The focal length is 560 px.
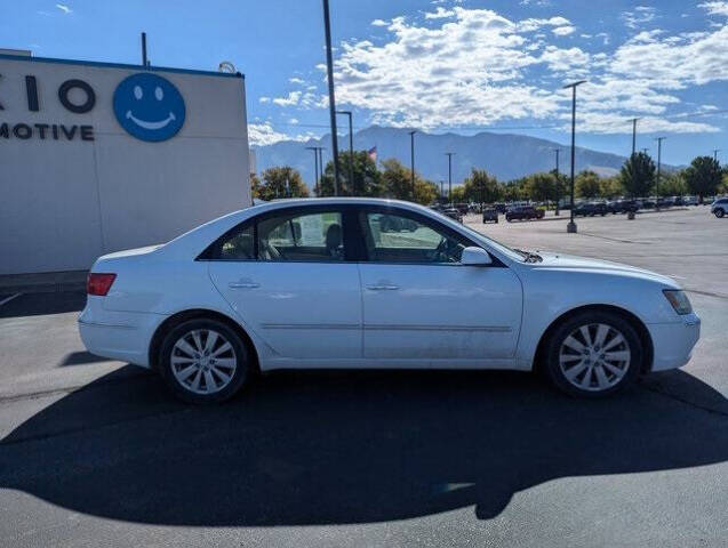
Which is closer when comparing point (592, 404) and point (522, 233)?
point (592, 404)

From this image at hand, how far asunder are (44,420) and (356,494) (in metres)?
2.63

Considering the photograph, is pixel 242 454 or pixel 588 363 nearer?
pixel 242 454

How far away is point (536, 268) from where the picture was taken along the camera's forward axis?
4277mm

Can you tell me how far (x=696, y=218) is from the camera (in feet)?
131

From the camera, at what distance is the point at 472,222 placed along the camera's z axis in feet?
183

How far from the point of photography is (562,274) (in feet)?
14.0

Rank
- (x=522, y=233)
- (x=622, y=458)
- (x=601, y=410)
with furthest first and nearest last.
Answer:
(x=522, y=233), (x=601, y=410), (x=622, y=458)

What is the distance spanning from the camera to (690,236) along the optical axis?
23.1 meters

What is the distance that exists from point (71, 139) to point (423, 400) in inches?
467

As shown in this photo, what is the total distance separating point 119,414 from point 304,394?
4.68ft

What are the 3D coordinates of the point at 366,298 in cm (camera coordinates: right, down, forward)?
(2, 19, 421)

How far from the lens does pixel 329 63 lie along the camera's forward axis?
46.6 ft

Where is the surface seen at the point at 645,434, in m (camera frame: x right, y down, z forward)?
(1.88, 1.07, 3.72)

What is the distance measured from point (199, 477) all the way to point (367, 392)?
171 cm

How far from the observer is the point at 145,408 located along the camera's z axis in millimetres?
4375

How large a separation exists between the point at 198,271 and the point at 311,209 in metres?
1.02

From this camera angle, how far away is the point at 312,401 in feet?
14.6

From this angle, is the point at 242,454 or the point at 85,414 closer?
the point at 242,454

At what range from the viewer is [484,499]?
2963 mm

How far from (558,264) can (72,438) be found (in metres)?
3.81

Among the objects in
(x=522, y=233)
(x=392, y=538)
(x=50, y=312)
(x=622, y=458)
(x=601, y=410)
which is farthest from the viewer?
(x=522, y=233)

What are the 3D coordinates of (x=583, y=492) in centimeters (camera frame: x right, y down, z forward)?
(119, 118, 301)
